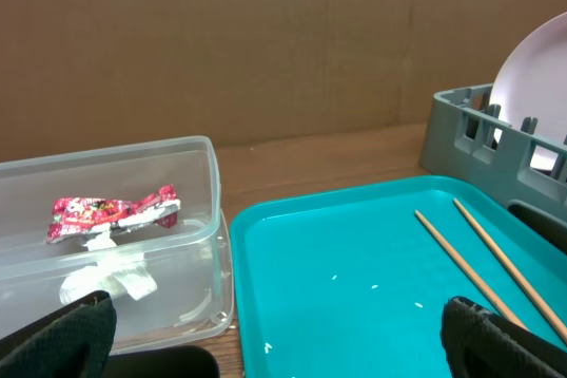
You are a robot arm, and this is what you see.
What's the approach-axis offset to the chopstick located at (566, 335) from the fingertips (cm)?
The chopstick located at (566, 335) is 11 centimetres ahead.
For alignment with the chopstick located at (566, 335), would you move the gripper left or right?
Right, no doubt.
